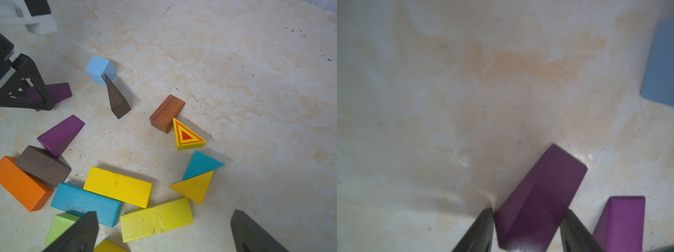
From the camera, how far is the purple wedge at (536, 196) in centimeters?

~7.2 centimeters

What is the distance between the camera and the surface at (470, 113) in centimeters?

~6.8 centimeters

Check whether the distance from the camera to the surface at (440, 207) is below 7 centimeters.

no

